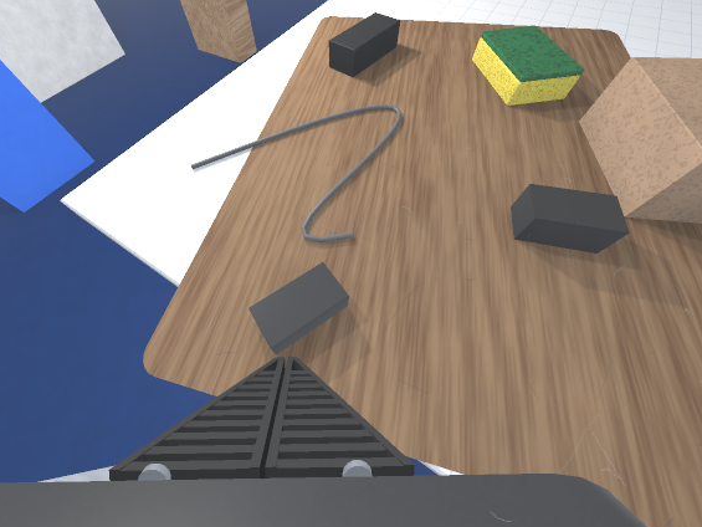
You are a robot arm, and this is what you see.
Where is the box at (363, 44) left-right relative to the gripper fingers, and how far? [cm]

Right by 7.4 cm.

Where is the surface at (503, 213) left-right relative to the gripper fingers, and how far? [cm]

Right by 18.5 cm.

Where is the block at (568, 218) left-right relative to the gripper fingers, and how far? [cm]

Right by 20.6 cm.

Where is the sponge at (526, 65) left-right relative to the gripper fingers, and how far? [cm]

Right by 25.0 cm.

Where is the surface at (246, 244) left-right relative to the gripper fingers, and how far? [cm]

Left by 5.1 cm.

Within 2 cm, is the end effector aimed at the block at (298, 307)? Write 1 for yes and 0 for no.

1

